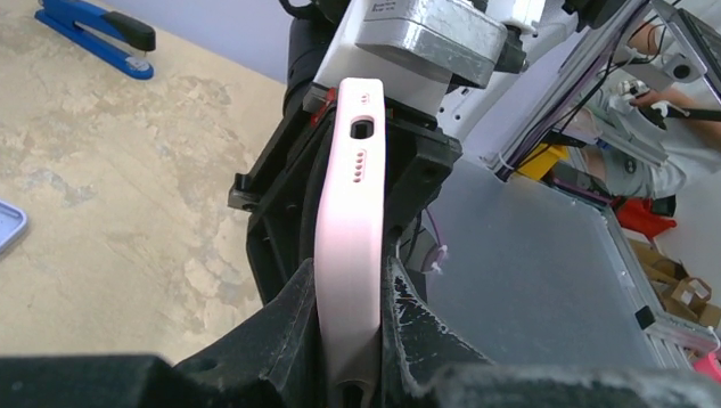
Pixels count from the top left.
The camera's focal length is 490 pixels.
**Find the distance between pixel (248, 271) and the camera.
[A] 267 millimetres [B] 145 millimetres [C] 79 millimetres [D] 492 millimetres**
D

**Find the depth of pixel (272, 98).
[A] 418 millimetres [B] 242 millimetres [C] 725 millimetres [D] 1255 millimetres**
C

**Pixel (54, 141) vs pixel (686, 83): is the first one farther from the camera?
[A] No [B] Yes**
A

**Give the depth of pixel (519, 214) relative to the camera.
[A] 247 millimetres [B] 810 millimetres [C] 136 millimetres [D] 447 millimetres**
B

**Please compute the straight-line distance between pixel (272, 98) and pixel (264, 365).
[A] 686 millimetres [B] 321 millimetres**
A

